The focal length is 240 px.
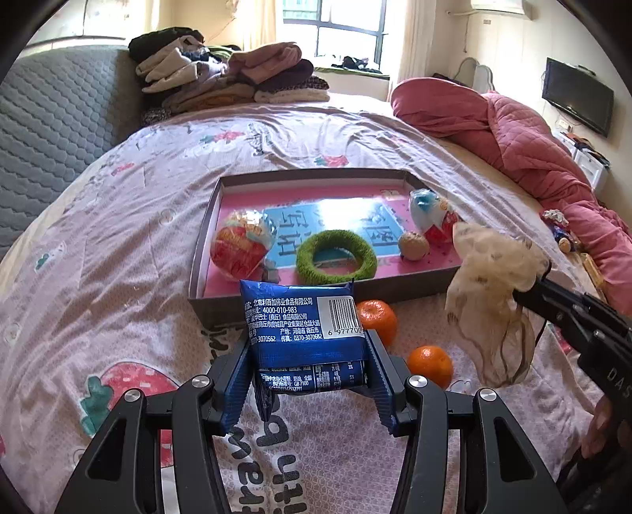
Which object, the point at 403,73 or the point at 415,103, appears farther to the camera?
the point at 403,73

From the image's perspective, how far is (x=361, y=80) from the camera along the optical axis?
216.7cm

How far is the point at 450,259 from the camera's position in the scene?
24.8 centimetres

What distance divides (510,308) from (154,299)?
27.7cm

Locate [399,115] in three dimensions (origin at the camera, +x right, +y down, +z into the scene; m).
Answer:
(0.335, -0.600, 0.759)

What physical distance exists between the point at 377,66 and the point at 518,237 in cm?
334.0

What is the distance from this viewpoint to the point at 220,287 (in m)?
0.209

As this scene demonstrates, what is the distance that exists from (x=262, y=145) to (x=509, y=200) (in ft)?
1.927

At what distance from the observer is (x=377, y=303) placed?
6.88 inches

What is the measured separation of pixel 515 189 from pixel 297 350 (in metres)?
0.767

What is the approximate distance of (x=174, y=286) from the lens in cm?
21.1

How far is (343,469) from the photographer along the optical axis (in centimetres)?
11.7

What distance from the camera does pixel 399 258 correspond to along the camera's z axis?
0.812ft

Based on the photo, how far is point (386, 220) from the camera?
30.1 cm

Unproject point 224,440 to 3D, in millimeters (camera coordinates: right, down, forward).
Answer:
(-57, 109, 122)

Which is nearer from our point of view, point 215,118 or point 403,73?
point 215,118

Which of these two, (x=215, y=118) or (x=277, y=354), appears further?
(x=215, y=118)
